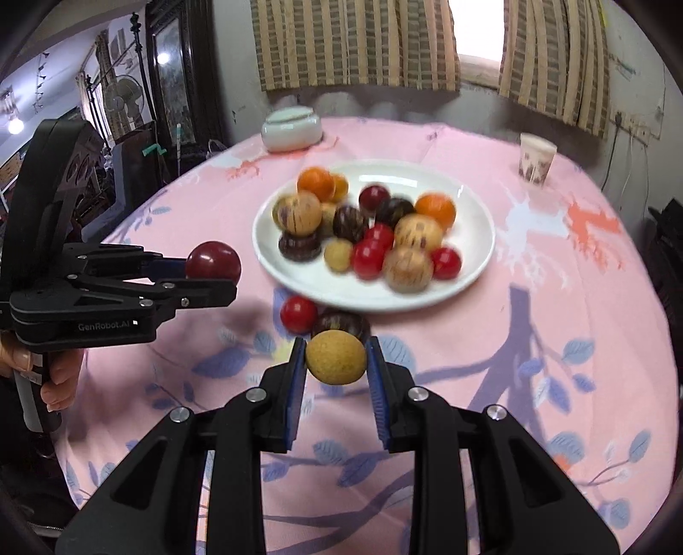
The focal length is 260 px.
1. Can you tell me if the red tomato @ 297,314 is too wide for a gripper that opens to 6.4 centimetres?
No.
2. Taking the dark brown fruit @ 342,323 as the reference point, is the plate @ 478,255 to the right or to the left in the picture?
Right.
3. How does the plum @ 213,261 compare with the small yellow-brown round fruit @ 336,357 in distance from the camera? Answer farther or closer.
Farther.
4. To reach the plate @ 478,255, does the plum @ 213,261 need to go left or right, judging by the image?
Right.
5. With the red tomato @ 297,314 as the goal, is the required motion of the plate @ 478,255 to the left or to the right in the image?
Left.
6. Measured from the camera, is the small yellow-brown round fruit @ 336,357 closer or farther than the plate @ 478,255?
Closer.
